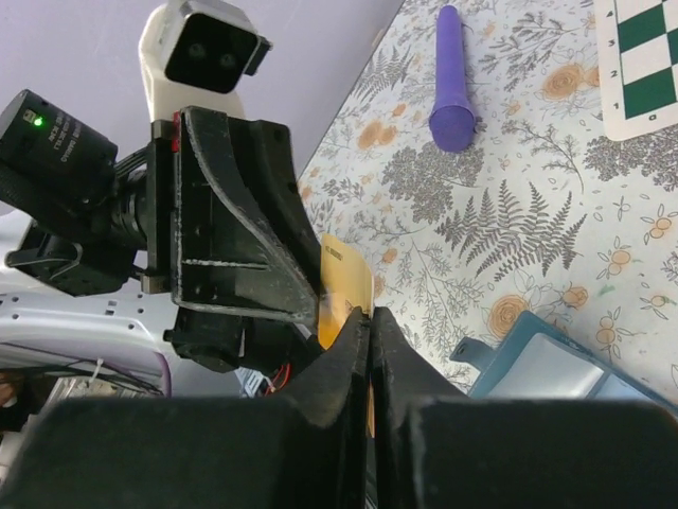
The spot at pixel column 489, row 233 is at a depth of 42.5 cm.
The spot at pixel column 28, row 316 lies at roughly 48.1 cm from the camera.
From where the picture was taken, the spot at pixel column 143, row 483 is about 3.1 cm away.
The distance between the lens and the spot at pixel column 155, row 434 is 3.3 cm.
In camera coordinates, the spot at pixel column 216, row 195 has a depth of 21.7 cm.
